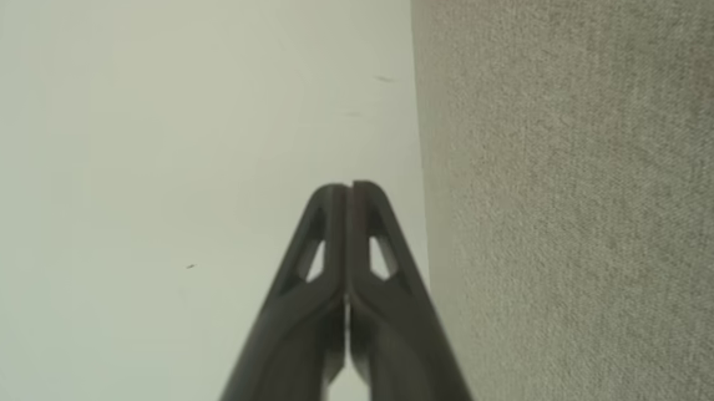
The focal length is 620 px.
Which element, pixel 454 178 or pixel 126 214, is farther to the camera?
pixel 126 214

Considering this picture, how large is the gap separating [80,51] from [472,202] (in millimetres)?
407

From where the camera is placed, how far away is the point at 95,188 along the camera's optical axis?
594mm

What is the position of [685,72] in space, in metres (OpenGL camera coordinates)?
(0.068, 0.027, -0.123)

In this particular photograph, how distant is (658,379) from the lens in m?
0.159

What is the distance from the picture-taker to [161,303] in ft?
2.227

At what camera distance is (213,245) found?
0.650 meters

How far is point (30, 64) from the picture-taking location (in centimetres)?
52.1

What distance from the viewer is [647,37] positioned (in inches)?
5.20

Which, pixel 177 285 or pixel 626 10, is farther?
pixel 177 285

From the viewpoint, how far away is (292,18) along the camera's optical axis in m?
0.532

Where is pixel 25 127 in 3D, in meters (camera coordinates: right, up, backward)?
(-0.299, 0.066, -0.553)

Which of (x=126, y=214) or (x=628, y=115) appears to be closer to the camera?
(x=628, y=115)

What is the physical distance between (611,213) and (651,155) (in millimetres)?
26

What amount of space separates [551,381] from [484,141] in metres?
0.091

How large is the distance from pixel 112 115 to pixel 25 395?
0.366 m

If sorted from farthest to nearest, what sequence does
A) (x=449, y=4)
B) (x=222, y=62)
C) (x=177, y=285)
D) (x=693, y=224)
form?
1. (x=177, y=285)
2. (x=222, y=62)
3. (x=449, y=4)
4. (x=693, y=224)

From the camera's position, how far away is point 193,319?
699 mm

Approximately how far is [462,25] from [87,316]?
1.903ft

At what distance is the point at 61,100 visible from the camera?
54.3cm

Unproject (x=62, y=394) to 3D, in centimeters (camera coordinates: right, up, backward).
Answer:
(-32.7, -21.5, -71.2)

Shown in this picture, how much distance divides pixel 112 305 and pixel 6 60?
28.1 centimetres

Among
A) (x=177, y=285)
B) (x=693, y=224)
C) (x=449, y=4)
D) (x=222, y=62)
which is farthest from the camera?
(x=177, y=285)
